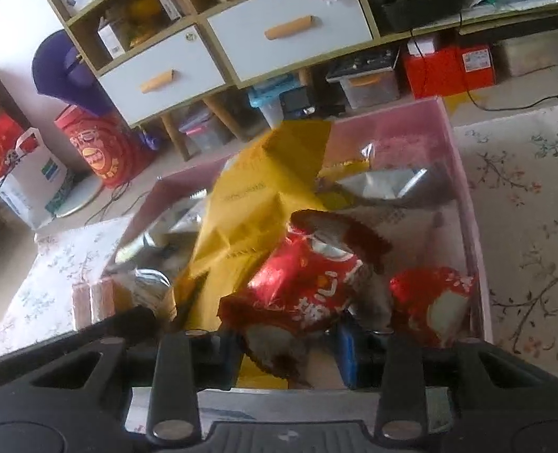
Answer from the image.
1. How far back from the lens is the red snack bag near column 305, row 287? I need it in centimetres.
12.5 centimetres
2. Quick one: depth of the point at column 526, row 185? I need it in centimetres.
21.2 centimetres
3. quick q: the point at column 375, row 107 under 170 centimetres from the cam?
yes
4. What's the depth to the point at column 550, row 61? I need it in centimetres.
76.5 centimetres
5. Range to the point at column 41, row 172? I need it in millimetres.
1393 millimetres
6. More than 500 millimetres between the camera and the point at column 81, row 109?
yes
